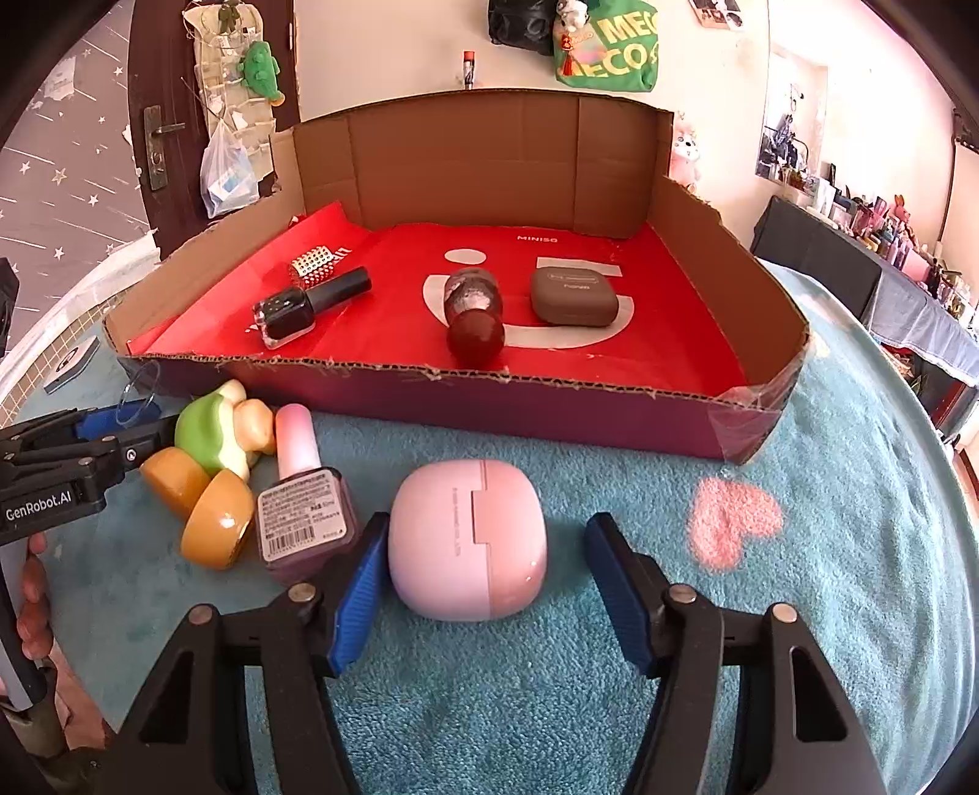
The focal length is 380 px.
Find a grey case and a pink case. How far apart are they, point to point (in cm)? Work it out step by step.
Grey case: pixel (573, 298), depth ≈ 18.8 cm
Pink case: pixel (468, 544), depth ≈ 9.2 cm
Gap across the image ≈ 11.0 cm
Depth gap = 18.8 − 9.2 = 9.6 cm
Total distance = √(gap across the image² + depth gap²) = √(11.0² + 9.6²) = 14.6 cm
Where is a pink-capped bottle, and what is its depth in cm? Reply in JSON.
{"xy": [300, 495], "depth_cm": 10.8}
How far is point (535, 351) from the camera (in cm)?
18.2
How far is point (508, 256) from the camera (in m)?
0.271
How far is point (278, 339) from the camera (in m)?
0.189
